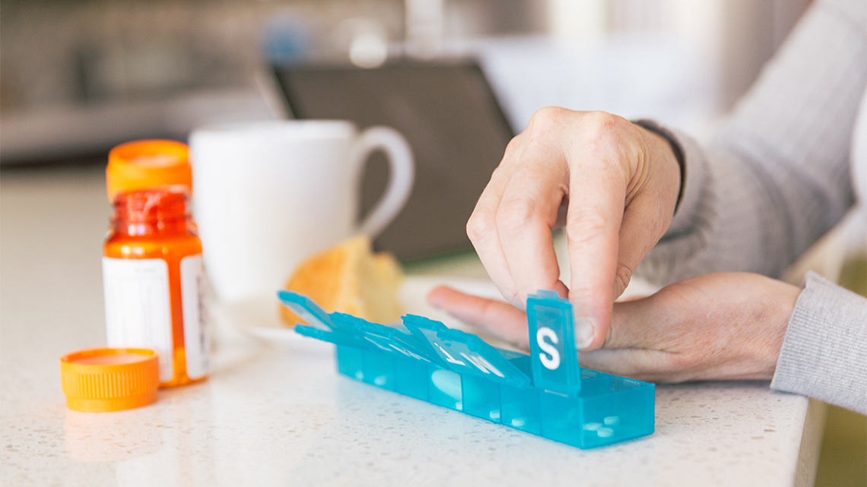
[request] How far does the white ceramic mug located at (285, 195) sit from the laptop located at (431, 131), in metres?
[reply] approx. 0.185 metres
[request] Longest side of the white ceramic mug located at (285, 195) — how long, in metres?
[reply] approx. 0.136 metres
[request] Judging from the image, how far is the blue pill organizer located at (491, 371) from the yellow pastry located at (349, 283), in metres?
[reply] approx. 0.160 metres
